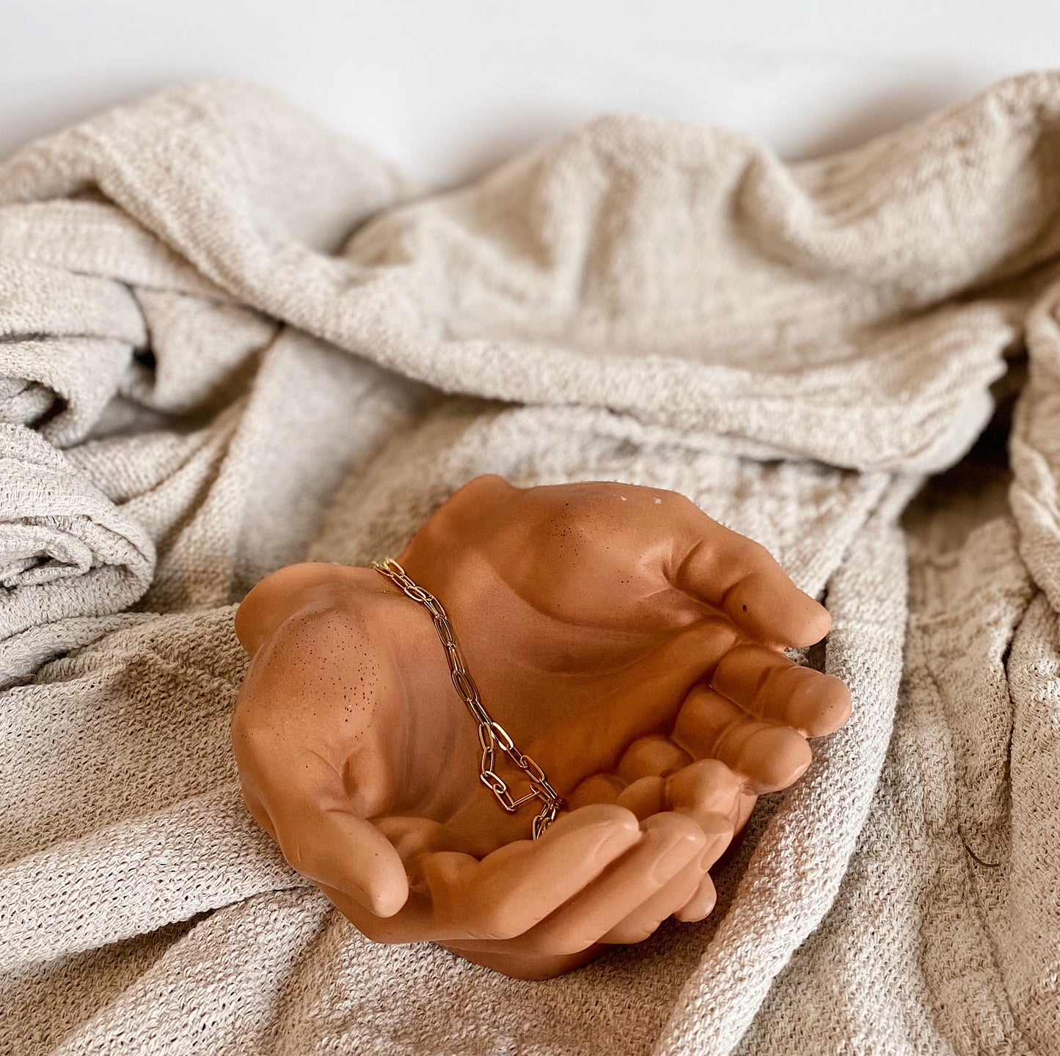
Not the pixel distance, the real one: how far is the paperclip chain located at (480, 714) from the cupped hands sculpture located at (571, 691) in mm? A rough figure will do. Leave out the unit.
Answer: 26
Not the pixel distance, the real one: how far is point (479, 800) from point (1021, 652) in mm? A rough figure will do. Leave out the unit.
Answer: 166
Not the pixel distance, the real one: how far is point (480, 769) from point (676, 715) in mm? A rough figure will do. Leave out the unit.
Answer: 55
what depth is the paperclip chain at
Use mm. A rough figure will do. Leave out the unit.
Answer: 391
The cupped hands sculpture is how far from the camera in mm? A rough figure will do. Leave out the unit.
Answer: 395
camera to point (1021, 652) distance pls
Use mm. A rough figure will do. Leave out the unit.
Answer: 422
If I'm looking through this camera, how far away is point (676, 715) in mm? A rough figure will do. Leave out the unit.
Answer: 377
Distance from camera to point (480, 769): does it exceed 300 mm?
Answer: Yes.
